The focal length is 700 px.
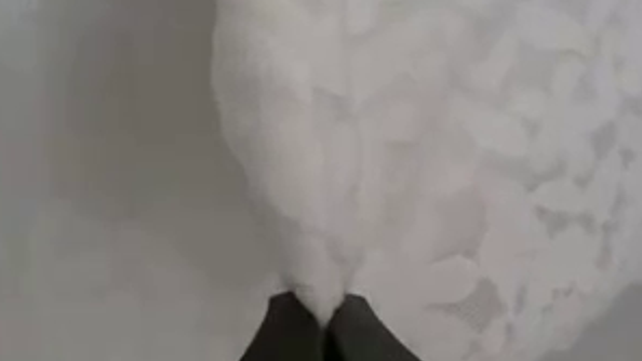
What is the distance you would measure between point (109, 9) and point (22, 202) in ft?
0.21

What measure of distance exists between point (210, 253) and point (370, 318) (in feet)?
0.46

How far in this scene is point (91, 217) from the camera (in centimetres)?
21.4

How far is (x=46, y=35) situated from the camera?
20.3cm

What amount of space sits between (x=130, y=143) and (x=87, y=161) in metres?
0.01

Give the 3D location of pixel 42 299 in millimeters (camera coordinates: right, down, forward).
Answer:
(-88, 37, 211)

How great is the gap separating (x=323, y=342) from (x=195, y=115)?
0.15 m

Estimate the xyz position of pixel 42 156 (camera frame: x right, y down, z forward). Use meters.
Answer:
(-0.085, -0.007, 0.206)

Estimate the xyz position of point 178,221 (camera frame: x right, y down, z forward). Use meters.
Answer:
(-0.047, 0.013, 0.223)

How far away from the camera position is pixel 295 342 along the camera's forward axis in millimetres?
85

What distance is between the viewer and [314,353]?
0.266ft

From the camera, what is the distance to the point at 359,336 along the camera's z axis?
87 millimetres

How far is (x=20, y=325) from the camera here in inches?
8.25

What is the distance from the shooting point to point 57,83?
0.673ft

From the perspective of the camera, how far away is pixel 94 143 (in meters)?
0.21

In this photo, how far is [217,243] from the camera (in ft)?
0.75
